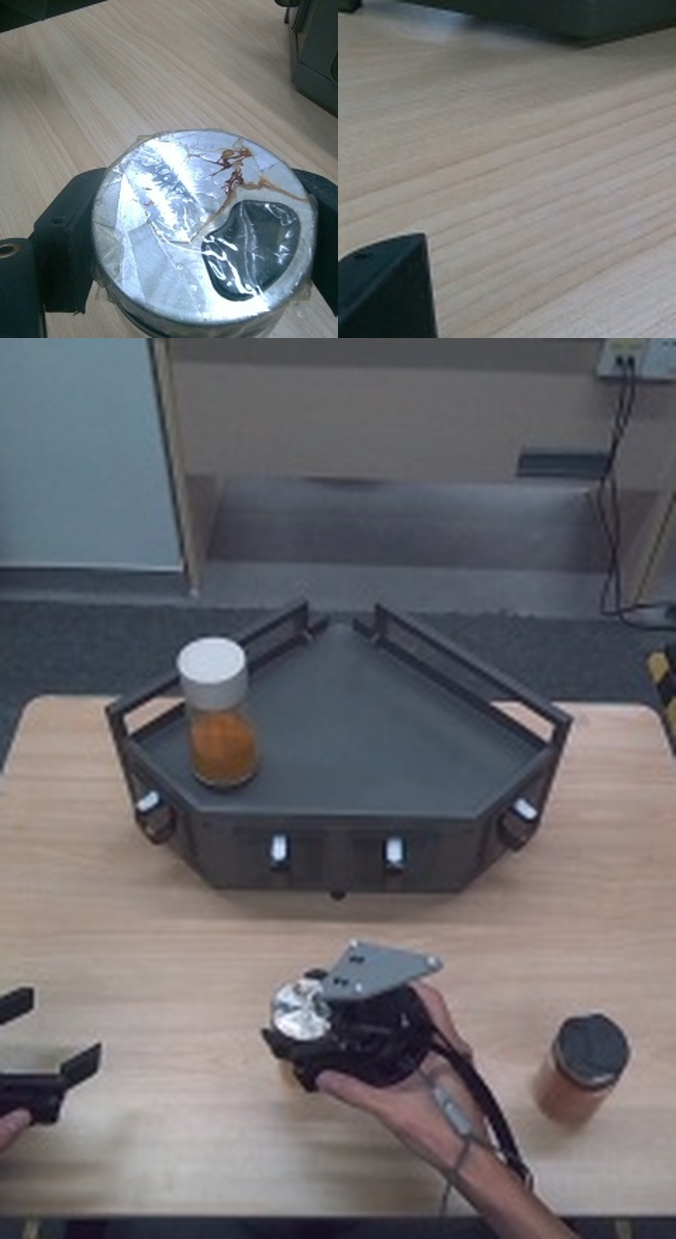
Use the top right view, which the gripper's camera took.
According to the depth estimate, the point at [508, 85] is 25.8 centimeters from the camera.
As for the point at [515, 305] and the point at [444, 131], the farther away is the point at [444, 131].
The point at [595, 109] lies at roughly 24.4 centimeters from the camera.
